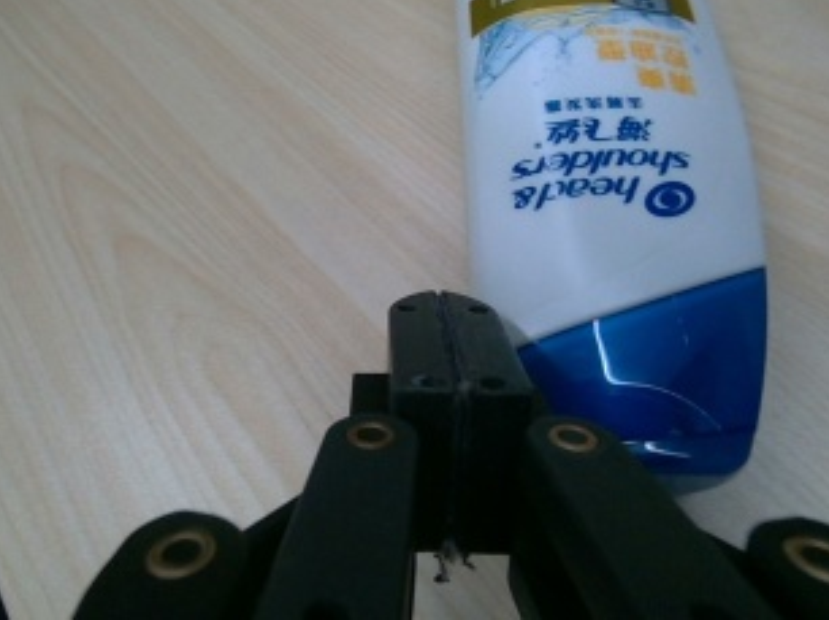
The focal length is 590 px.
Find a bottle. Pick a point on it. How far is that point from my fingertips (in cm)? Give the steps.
Where the fingertips would meet: at (425, 329), depth ≈ 11.2 cm
Bottle: at (616, 217), depth ≈ 11.4 cm
Forward = object depth − fingertip depth = 11.4 − 11.2 = 0.2 cm
Right of the fingertips ≈ 3.7 cm
Down from the fingertips ≈ -2.1 cm
Total distance = √(forward² + right² + down²) = √(0.2² + 3.7² + (-2.1)²) = 4.3 cm
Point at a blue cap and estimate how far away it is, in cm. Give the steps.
Pixel: (651, 369)
Edges: (640, 308), (693, 475)
Size in pixels = √((693 − 640)² + (475 − 308)²) = 175 px
Real size ≈ 3.1 cm
Distance = focal length × real size ÷ size in pixels = 590 × 3.1 ÷ 175 = 10.5 cm
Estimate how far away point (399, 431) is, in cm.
7.1
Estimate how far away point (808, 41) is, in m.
0.15
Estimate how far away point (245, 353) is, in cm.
15.1
